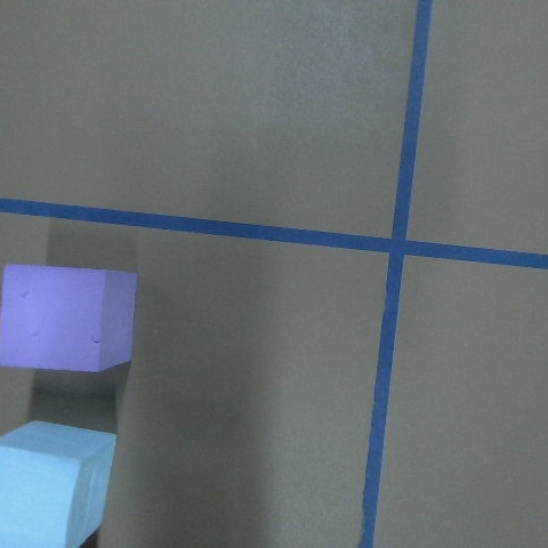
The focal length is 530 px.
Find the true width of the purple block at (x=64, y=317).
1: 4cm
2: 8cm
2
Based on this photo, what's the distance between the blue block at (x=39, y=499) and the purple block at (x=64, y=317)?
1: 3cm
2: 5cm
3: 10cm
3
